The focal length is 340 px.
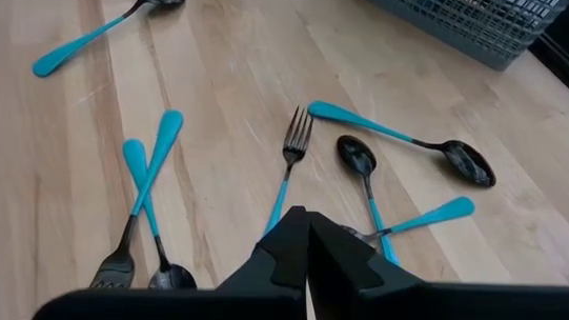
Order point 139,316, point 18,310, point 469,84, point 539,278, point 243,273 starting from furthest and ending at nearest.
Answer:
point 469,84 → point 539,278 → point 18,310 → point 243,273 → point 139,316

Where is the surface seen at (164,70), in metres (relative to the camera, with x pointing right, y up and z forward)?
(-0.128, 0.095, 0.358)

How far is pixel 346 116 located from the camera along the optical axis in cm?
35.2

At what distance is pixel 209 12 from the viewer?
0.423 metres

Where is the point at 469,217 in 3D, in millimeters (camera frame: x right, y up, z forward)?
(170, -53, 317)

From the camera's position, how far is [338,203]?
0.303 m

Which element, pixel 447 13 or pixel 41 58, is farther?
pixel 447 13

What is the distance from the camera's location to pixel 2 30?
354 millimetres

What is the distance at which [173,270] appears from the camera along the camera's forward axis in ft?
0.791

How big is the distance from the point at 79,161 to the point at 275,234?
0.268 meters

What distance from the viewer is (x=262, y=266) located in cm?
6.6

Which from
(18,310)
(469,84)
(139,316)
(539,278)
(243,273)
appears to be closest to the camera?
(139,316)

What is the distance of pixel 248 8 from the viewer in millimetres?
437

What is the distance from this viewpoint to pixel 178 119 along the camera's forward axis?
0.324 metres

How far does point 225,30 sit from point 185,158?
18.8cm

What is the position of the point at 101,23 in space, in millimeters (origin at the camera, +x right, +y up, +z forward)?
(-210, 156, 383)

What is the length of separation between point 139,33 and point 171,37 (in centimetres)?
3.7

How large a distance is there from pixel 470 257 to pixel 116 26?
43.3cm

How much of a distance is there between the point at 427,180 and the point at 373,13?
0.263m

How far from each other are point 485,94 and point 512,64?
87 millimetres

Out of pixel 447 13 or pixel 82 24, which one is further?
pixel 447 13

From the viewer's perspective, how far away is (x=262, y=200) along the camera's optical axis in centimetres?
29.3

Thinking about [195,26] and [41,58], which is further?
[195,26]
